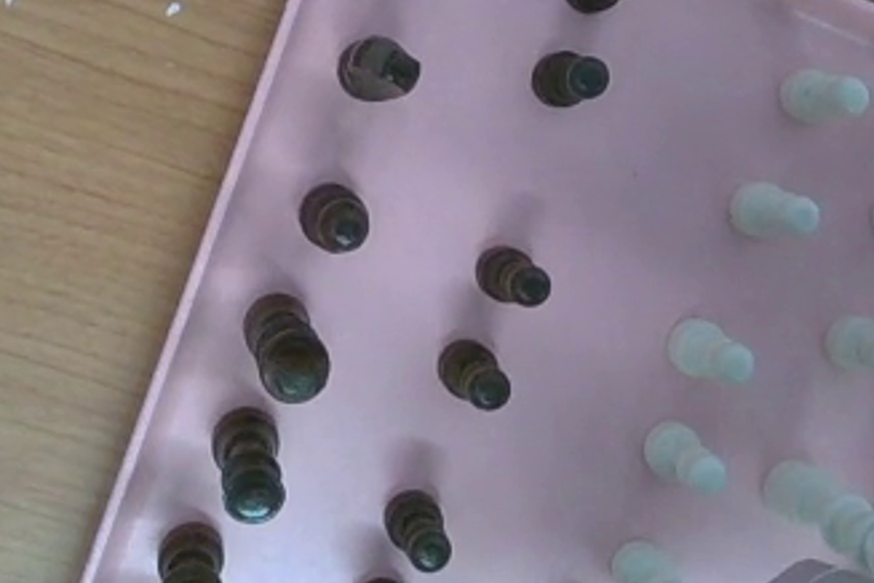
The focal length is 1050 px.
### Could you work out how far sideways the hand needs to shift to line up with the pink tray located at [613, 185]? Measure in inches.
right 2.1 in

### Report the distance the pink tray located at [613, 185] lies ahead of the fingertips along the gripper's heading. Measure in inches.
7.6 in

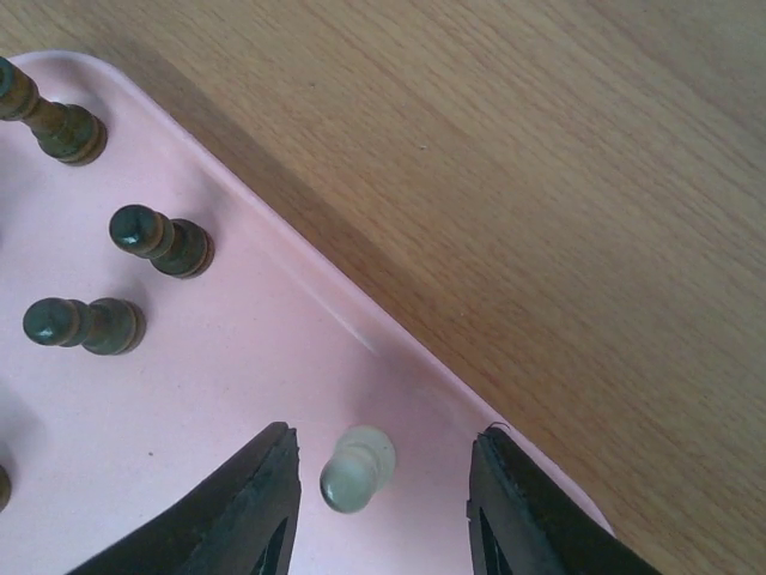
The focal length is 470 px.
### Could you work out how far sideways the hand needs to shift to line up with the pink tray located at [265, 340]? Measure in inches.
left 1.3 in

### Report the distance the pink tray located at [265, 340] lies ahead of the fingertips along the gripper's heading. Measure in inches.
1.3 in

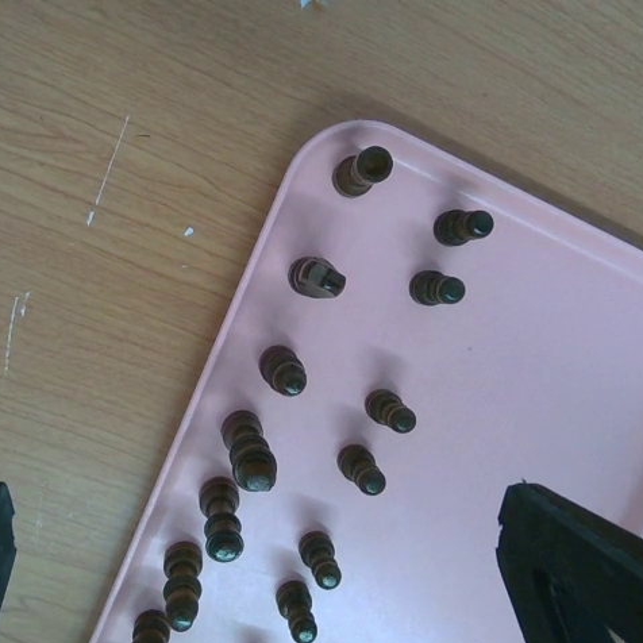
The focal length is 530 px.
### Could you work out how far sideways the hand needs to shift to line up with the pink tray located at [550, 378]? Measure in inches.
right 5.4 in

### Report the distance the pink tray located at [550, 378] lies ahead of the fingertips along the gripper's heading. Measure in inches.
5.5 in

